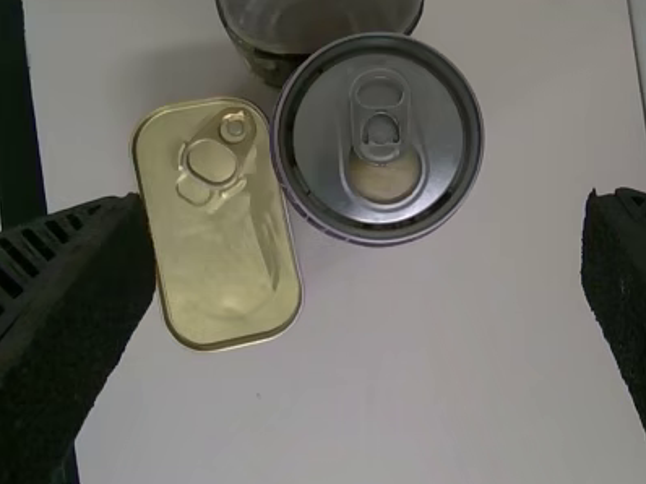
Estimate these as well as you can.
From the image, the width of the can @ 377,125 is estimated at 5.5 cm.
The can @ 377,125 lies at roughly 16.4 cm from the camera.
